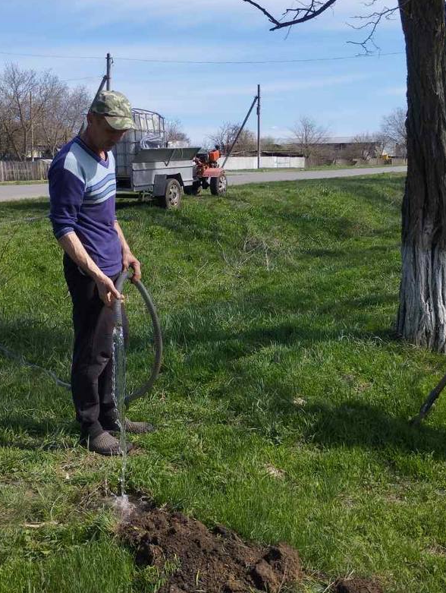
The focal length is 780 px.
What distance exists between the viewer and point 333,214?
17858 mm

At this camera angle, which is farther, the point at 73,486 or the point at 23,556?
the point at 73,486

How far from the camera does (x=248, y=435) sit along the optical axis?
5233 mm

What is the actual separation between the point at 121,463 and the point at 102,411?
0.46m

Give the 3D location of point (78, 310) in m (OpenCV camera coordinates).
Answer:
(-0.85, 0.08, 4.67)

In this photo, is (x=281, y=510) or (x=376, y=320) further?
(x=376, y=320)

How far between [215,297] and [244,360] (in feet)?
11.8

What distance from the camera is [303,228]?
1625 cm

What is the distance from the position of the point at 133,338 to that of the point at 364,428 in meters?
2.84

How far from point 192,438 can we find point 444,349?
2850 mm

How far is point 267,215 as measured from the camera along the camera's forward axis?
1652cm

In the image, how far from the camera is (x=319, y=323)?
25.4ft

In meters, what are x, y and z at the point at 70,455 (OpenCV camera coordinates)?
(-0.90, 0.94, 4.72)

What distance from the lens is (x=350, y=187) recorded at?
2198 centimetres

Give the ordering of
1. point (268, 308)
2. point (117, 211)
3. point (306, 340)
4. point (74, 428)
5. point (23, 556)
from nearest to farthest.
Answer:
point (23, 556) < point (74, 428) < point (306, 340) < point (268, 308) < point (117, 211)

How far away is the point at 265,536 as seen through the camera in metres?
3.83

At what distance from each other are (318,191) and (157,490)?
55.5ft

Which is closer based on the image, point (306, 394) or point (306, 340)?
point (306, 394)

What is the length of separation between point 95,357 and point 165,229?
9.08m

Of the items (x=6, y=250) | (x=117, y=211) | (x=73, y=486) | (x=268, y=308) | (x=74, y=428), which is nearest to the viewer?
(x=73, y=486)

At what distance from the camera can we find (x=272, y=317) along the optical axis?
8228 mm

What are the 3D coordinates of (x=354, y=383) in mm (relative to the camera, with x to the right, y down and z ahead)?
(1041, 682, 6193)

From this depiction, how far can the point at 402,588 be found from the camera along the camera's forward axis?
3.52 meters
